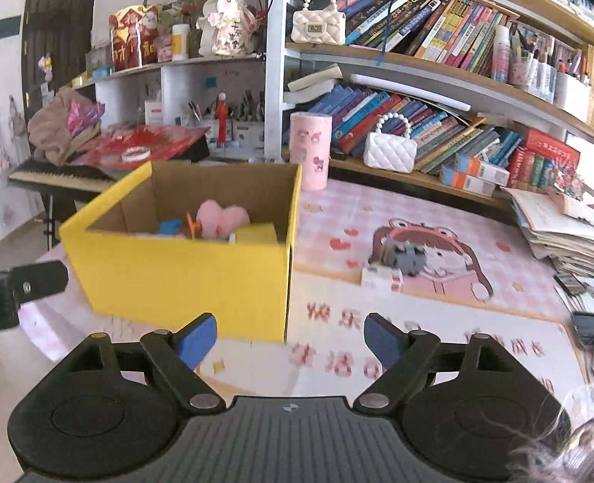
<question>Where in the image can you see a white carton?</question>
<answer>x=382, y=277</answer>
<question>How far is the point at x=282, y=200 from where the picture was taken? Roughly is fine. Use a full sentence.</question>
<answer>Seen from the camera, the point at x=282, y=200 lies at a depth of 16 inches.</answer>
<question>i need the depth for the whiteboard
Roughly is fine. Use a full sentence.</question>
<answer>This image doesn't seem to have a whiteboard in it.</answer>
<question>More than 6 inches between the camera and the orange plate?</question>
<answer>I'd need a view that shows the orange plate, and this one doesn't.</answer>
<question>Where in the image can you see the small grey toy?</question>
<answer>x=409, y=259</answer>
